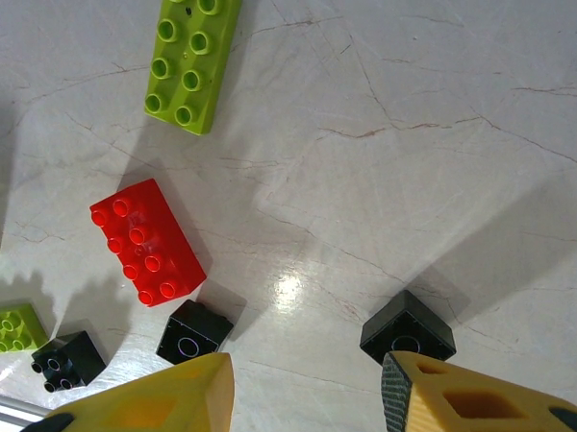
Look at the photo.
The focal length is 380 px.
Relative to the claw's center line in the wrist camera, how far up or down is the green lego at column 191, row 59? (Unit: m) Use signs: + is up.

+0.067

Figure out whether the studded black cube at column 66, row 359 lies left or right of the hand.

left

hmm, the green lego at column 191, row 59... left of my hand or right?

left

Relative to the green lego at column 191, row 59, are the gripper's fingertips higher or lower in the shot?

lower

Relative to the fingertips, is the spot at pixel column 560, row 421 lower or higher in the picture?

lower

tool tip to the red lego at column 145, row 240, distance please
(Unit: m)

0.131

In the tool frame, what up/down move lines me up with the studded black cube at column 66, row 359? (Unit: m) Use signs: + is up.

-0.110

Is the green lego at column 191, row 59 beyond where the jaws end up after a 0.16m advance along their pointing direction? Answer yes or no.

no

